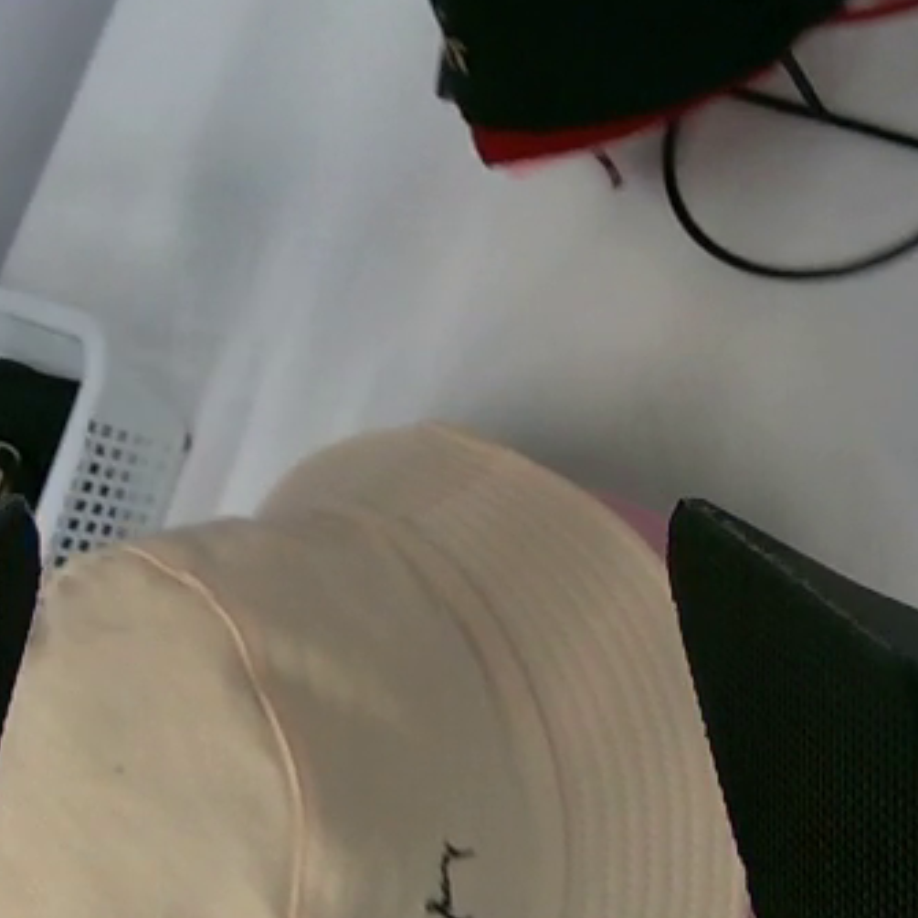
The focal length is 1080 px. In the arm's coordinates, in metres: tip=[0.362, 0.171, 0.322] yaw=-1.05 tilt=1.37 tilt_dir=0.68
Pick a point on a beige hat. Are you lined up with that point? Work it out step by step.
Beige hat: pixel (357, 768)
Going straight down, the gripper lands at: (889, 708)
Gap right in the image ≈ -0.074 m
Gap up in the image ≈ -0.027 m
Image right, in the arm's axes = (cos(yaw), sin(yaw)) = (cos(-1.05), sin(-1.05)) = (0.498, -0.867)
Image up, in the arm's axes = (-sin(yaw), cos(yaw)) = (0.867, 0.498)
Move = gap right × image right + gap up × image up = -0.074 × (0.498, -0.867) + (-0.027) × (0.867, 0.498) = (-0.060, 0.051) m
Target = tip + move = (0.362, 0.171) + (-0.060, 0.051) = (0.302, 0.222) m
Distance to move = √((-0.060)² + 0.051²) = 0.079 m
Lined up (within 0.02 m)? 0.079 ≥ 0.02, so no
